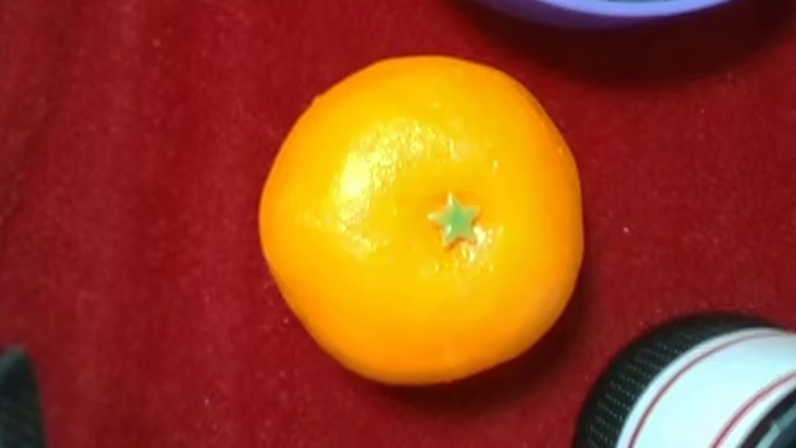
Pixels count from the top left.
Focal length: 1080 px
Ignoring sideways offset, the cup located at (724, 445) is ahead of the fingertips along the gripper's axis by 8 cm.
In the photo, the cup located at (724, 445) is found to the right of the gripper.
